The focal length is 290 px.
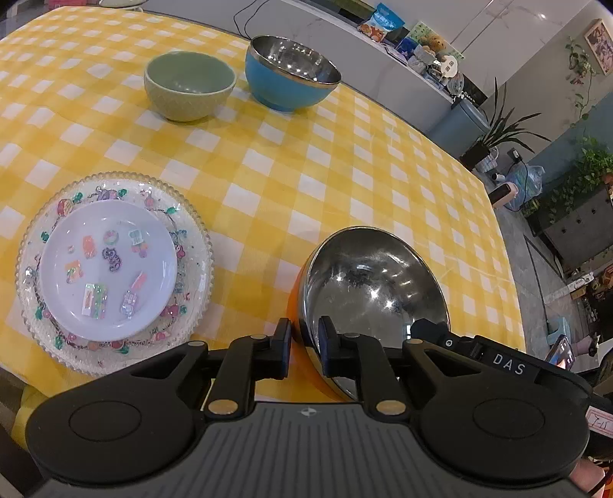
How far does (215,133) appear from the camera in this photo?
0.839ft

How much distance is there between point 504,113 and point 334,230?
2061mm

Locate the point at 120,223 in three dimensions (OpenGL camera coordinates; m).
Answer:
(-0.128, 0.022, -0.166)

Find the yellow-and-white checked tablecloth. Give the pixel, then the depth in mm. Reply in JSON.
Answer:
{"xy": [345, 161], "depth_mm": 333}

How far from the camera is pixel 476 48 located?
3.898 ft

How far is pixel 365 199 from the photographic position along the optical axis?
0.316m

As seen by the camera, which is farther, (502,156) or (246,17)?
(502,156)

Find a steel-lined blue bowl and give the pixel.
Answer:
(293, 73)

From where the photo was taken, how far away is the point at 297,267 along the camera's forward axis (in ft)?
0.762

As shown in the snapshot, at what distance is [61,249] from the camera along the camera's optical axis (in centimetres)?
13.9

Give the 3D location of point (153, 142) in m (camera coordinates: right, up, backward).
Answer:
(-0.138, 0.102, -0.217)

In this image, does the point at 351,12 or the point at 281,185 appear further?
the point at 351,12

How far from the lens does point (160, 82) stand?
0.221 meters

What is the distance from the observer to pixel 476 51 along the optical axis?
1209mm

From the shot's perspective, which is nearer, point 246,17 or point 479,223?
point 479,223

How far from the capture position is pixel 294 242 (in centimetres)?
24.1

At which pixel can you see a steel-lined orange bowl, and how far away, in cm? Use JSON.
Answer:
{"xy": [368, 284], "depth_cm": 19.5}

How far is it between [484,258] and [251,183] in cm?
38.7

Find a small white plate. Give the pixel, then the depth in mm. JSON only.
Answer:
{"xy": [109, 264], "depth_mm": 156}

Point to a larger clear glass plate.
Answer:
(115, 347)

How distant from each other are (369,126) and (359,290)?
12.81 inches

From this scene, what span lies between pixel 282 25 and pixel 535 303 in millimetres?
2263

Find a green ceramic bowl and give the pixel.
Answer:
(190,90)
